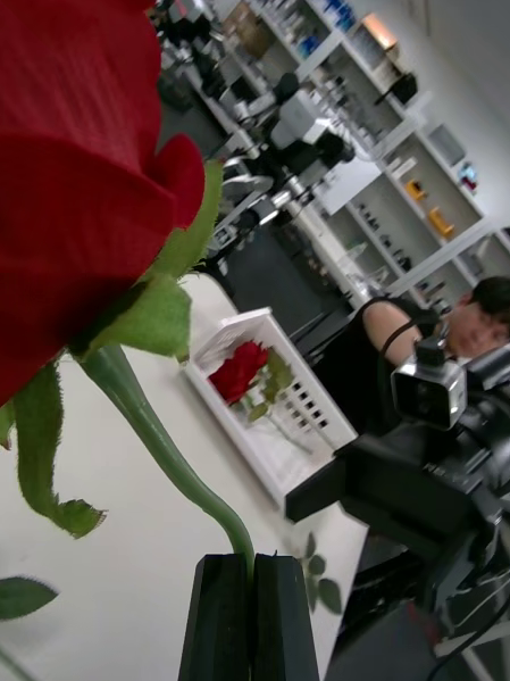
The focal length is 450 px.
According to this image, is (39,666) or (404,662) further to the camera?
(404,662)

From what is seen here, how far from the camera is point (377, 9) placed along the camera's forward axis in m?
5.53

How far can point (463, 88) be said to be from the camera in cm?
532.1

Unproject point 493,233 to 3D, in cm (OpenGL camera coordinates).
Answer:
(278.1, 124.7, -519.6)

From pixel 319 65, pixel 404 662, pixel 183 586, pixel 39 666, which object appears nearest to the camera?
pixel 39 666

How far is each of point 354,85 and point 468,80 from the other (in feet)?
4.34

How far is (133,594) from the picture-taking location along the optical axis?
0.48m

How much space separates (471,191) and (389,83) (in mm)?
1666

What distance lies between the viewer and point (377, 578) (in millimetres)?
1102

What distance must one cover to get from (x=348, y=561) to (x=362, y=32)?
20.789ft

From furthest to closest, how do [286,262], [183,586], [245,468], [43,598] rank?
[286,262] > [245,468] > [183,586] > [43,598]

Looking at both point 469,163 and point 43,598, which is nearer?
point 43,598

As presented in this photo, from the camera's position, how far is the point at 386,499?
0.31 m

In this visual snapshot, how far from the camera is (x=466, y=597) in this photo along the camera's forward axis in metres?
3.04

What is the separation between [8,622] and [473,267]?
18.995 ft

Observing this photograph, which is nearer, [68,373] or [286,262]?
[68,373]

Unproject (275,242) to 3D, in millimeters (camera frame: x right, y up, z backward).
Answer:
(235, 1135, -5201)

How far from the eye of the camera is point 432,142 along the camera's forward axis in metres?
5.33

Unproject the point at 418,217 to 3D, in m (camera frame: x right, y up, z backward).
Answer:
(2.029, 1.525, -5.545)

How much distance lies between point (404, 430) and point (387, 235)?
577.3 centimetres

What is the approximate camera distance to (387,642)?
2163 mm

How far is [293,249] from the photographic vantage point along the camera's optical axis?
5.28 meters

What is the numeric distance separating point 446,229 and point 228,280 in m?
3.18
